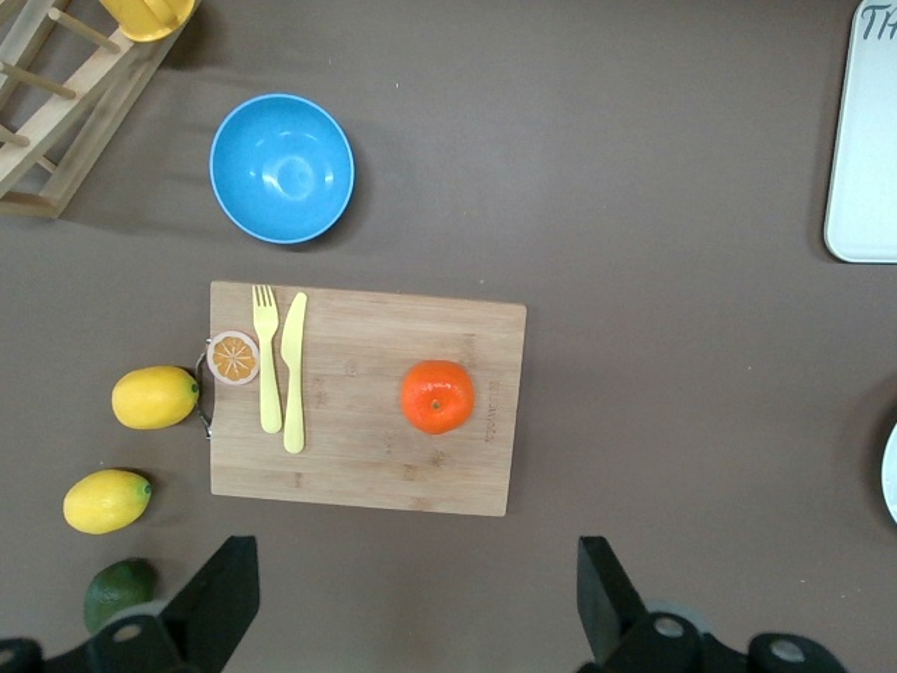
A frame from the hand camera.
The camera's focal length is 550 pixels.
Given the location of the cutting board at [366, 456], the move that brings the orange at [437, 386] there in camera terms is 8 centimeters to the left, 8 centimeters down and 7 centimeters forward.
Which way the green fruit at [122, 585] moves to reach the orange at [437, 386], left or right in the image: right.
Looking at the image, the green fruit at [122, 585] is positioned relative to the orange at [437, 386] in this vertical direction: down.
